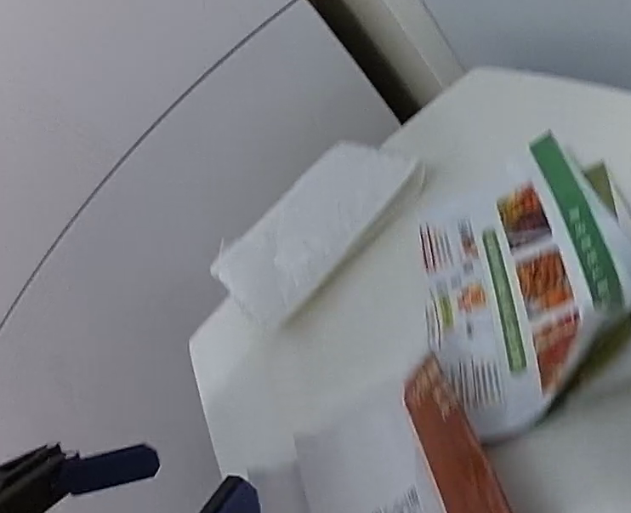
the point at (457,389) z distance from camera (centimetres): 22.3
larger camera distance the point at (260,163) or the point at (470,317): point at (260,163)
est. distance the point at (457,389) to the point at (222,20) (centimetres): 43.3
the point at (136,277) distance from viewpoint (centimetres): 54.5
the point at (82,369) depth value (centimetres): 55.3
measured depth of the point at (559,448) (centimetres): 17.6
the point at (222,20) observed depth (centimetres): 49.0
